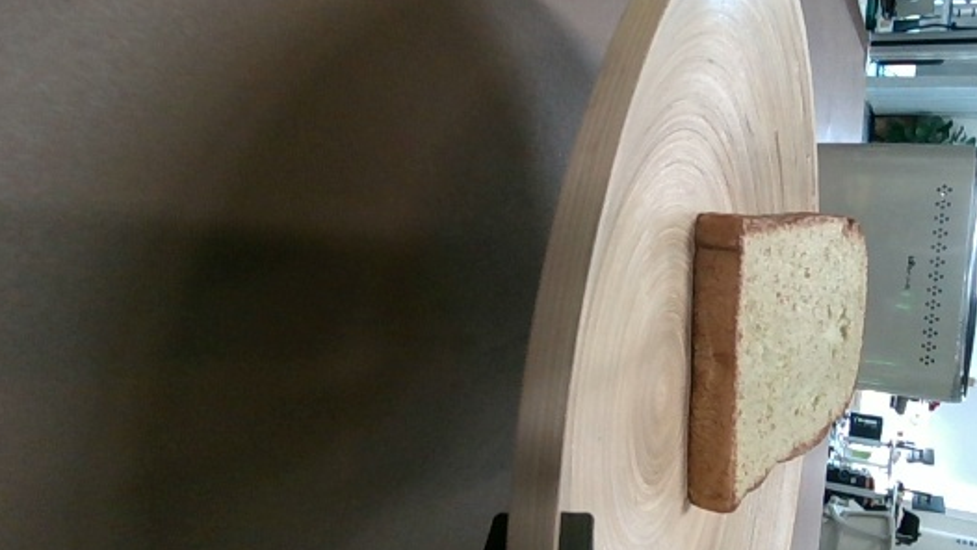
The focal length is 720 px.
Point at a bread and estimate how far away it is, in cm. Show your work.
Position in the image: (779, 292)
Edge pixels: (774, 467), (781, 216)
Span in pixels = √((781 − 774)² + (467 − 216)²) = 251 px
Real span ≈ 9.4 cm
Distance = focal length × real span / span in pixels = 720 × 9.4 / 251 = 27.0 cm
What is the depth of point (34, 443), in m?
0.123
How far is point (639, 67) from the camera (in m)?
0.150
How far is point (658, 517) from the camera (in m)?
0.234
